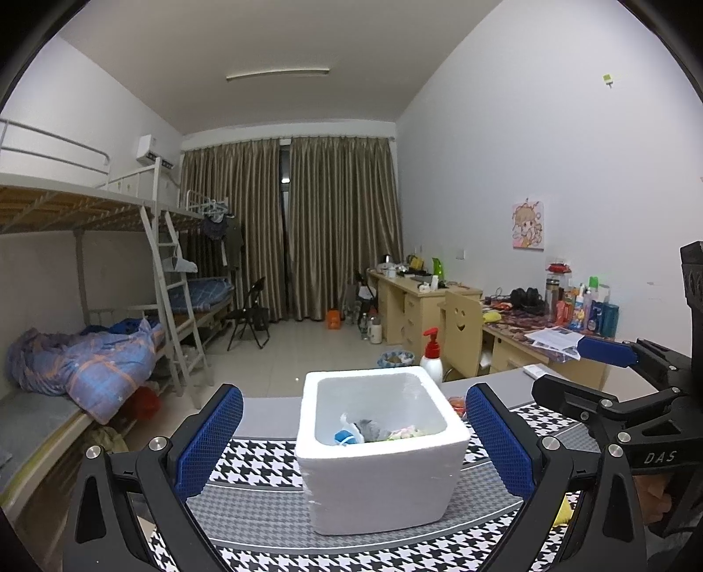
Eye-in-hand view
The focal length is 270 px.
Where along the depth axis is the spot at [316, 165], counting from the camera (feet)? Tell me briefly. 11.7 ft.
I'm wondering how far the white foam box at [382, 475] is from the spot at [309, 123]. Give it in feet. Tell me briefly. About 14.5 ft.
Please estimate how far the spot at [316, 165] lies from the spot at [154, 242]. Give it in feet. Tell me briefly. My estimate is 9.2 ft.
